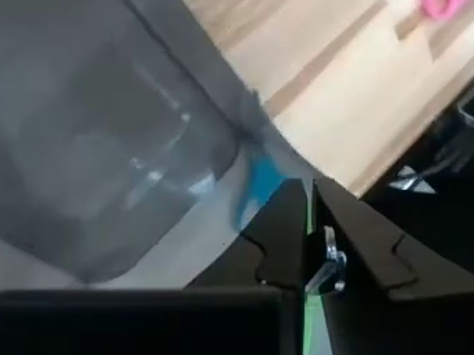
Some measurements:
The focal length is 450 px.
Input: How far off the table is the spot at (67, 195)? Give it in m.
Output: around 0.000 metres
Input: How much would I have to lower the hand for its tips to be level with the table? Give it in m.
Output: around 0.138 metres
